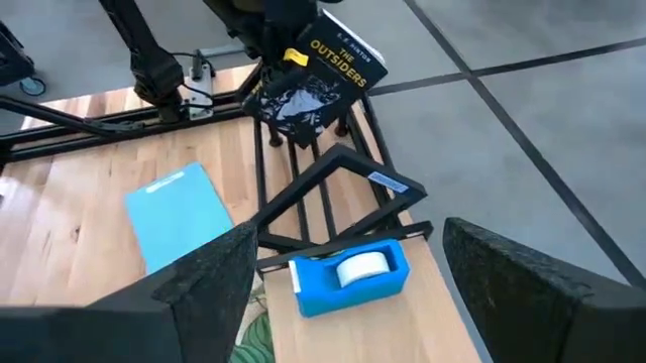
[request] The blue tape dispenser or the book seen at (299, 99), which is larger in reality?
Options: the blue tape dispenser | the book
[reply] the book
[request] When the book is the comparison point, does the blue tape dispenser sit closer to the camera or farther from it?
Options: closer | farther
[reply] closer
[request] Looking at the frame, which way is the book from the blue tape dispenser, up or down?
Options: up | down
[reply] up
